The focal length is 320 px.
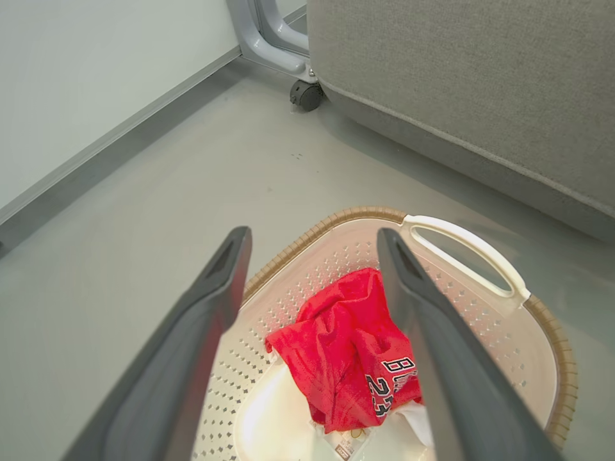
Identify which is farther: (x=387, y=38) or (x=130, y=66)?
(x=130, y=66)

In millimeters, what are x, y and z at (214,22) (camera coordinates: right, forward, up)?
(-167, 547, 377)

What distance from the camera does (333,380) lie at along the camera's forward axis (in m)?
0.29

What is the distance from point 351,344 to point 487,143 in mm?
266

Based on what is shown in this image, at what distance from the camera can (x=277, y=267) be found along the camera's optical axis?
0.896ft

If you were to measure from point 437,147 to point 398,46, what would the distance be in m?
0.14

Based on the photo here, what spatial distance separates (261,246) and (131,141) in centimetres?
37.6

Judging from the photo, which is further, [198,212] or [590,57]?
[198,212]

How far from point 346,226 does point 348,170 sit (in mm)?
232

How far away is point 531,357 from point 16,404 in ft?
1.83

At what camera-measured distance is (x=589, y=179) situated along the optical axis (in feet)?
0.98

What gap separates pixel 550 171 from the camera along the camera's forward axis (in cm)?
32.2

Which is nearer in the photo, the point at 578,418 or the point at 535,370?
the point at 535,370

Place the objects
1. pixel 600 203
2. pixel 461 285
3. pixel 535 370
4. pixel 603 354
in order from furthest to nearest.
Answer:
pixel 603 354 → pixel 600 203 → pixel 461 285 → pixel 535 370

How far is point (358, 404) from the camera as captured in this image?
285 mm

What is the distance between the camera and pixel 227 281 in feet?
0.29

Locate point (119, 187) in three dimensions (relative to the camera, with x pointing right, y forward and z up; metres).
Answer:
(-0.330, 0.543, 0.076)

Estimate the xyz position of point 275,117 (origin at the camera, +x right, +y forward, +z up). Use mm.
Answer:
(-60, 599, 218)

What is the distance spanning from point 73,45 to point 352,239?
461 millimetres

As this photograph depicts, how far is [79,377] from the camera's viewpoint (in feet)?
1.25

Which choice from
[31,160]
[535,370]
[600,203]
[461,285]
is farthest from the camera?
[31,160]

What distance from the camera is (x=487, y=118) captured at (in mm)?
326

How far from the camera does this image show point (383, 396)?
0.28 meters
